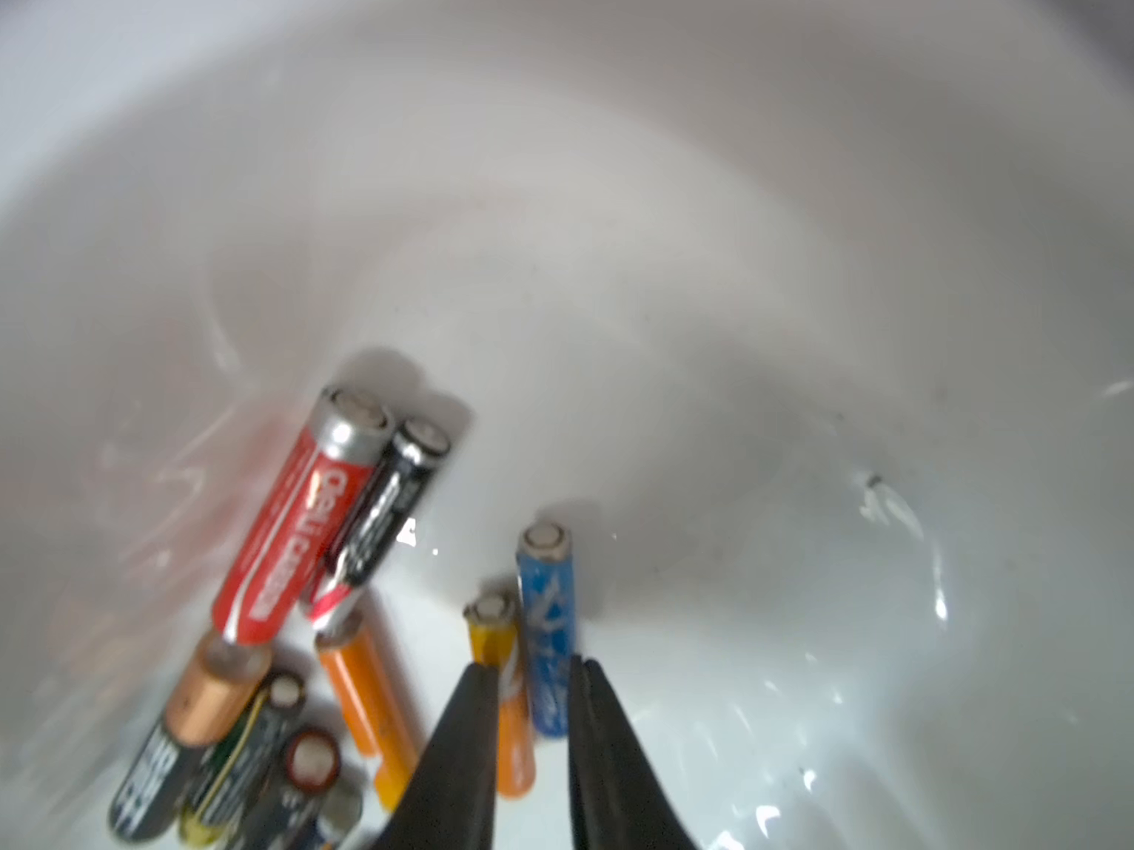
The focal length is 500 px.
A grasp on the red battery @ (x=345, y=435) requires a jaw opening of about 14 mm.
